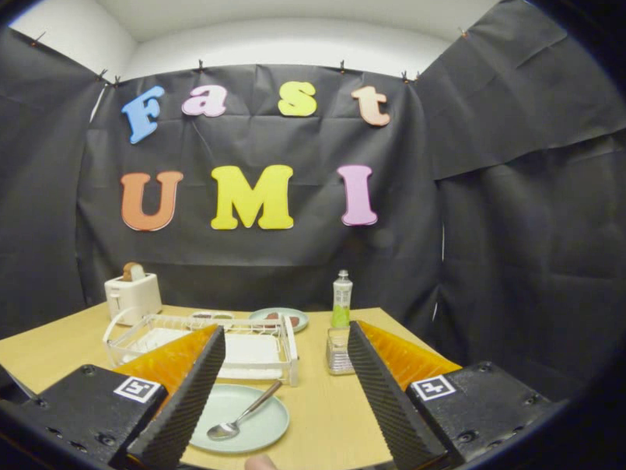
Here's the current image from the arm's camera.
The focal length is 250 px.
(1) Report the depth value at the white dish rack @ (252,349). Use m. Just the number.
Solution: 0.562
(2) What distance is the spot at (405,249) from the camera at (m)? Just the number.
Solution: 1.096
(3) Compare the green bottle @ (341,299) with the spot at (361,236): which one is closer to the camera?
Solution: green bottle @ (341,299)
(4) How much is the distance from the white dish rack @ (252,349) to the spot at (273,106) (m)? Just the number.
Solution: 1.145
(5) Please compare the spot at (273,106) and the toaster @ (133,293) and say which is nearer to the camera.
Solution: toaster @ (133,293)
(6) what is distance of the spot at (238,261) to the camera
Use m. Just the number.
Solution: 0.996
